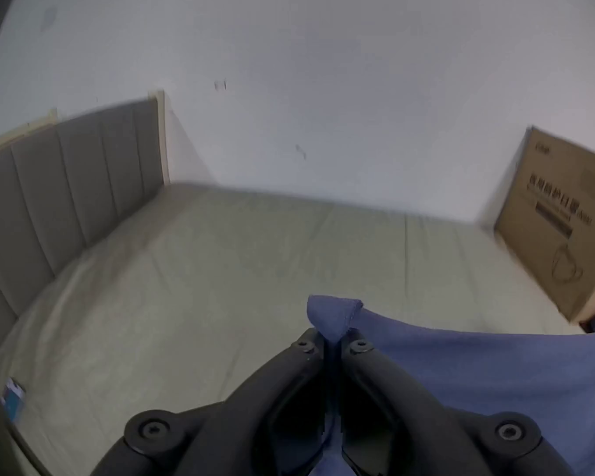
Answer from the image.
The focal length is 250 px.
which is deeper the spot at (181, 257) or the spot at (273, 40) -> The spot at (273, 40)
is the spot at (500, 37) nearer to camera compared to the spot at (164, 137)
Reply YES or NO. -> YES
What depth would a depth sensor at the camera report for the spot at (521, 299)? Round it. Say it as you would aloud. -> Fifty-two centimetres
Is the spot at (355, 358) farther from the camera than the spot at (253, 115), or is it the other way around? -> The spot at (253, 115)
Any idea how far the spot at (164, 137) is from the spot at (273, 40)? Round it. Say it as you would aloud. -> Fifty-eight centimetres
